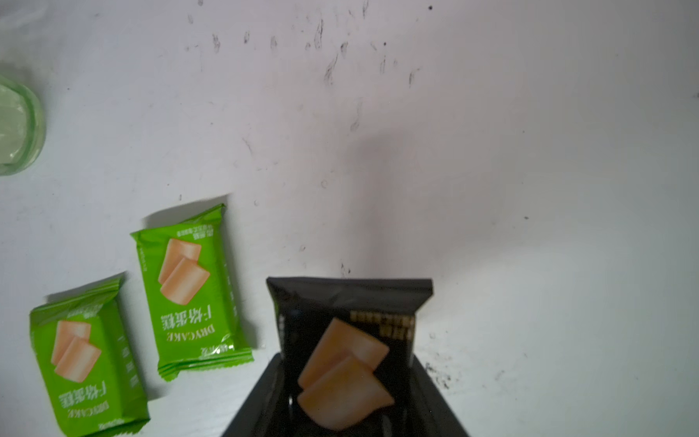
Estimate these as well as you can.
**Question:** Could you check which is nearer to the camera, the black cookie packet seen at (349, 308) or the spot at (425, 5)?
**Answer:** the black cookie packet seen at (349, 308)

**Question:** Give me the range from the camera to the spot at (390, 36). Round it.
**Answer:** about 14 cm

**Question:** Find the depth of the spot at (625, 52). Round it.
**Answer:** about 14 cm

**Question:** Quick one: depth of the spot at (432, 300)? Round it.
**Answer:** about 14 cm

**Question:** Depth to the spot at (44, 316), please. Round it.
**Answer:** about 14 cm

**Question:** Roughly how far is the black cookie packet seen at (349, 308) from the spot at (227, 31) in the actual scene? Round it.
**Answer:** about 16 cm

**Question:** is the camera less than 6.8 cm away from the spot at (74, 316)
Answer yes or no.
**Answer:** no

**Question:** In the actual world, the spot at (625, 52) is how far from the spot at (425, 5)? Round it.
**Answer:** about 11 cm

